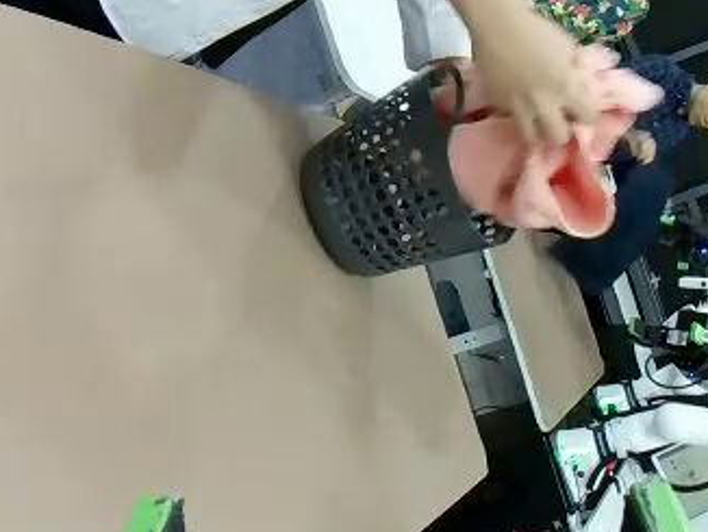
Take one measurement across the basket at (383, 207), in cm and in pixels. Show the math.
Actual size ≈ 21.1 cm
Edges: (369, 102), (424, 263)
Apparent size = √((424 - 369)² + (263 - 102)²) = 170 px
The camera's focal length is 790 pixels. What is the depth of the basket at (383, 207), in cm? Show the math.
Depth = focal length · actual size / apparent size = 790 · 21.1 / 170 = 98.1 cm
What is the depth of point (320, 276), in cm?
95.6
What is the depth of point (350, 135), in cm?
95.2
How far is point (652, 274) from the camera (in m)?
4.886
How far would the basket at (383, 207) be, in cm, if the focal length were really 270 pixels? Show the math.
Depth = focal length · actual size / apparent size = 270 · 21.1 / 170 = 33.5 cm
